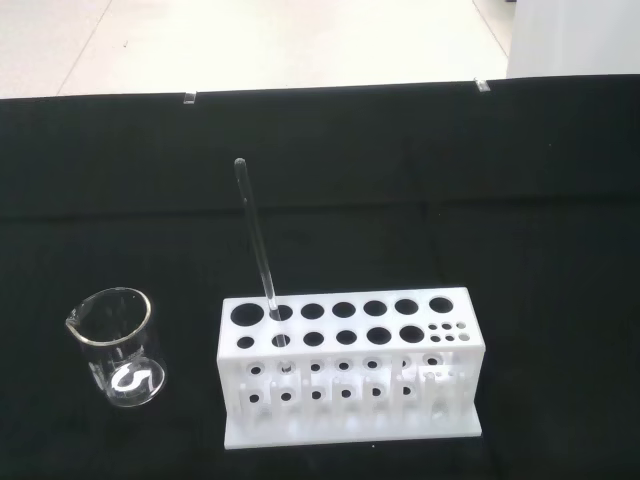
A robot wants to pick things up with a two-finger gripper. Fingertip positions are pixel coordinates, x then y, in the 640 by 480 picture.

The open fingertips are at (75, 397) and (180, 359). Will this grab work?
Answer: No

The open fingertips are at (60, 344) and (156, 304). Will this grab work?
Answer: Yes

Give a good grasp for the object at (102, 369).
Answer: [[65, 355], [165, 317]]

